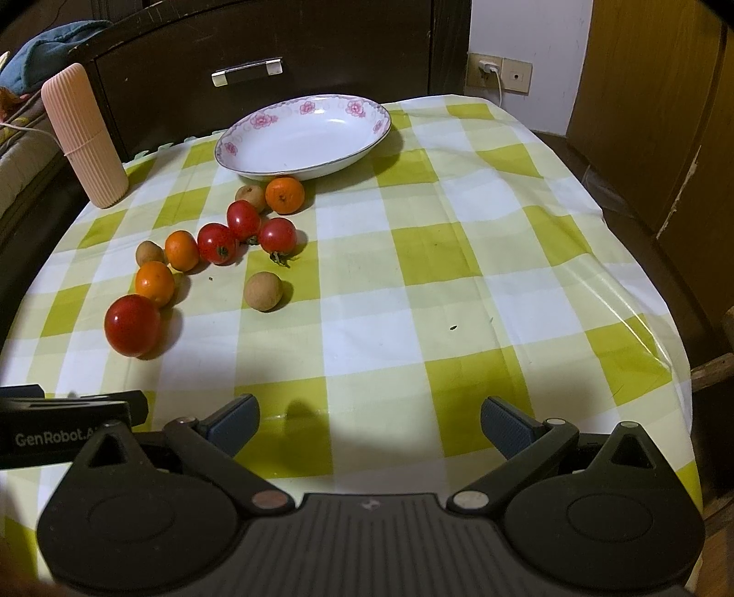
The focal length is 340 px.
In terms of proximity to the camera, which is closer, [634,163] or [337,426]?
[337,426]

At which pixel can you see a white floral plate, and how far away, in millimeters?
(302, 137), 348 millimeters

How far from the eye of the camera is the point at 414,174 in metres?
0.30

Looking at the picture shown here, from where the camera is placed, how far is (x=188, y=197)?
1.016ft

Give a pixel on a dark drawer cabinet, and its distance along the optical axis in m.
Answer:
(257, 55), 0.315 m

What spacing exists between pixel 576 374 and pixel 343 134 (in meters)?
0.33

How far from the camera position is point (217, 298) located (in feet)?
0.77

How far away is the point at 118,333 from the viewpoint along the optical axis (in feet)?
0.58

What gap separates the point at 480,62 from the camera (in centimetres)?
63.8

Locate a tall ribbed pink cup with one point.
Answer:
[85,137]

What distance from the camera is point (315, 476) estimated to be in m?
0.16

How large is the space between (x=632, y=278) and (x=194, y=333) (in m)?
0.34

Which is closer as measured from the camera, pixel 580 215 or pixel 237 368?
pixel 237 368

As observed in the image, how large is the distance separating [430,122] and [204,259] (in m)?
0.29

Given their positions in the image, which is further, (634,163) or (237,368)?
(634,163)

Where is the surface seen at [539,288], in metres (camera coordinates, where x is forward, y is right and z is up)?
(0.222, 0.120, 0.023)

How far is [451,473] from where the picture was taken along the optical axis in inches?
6.32

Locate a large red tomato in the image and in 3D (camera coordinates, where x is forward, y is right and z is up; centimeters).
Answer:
[132, 325], at (18.1, -15.3, -0.3)

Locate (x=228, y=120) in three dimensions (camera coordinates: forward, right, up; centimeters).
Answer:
(38.4, -19.5, 27.5)

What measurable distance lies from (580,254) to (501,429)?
18.4 centimetres

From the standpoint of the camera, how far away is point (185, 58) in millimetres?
294
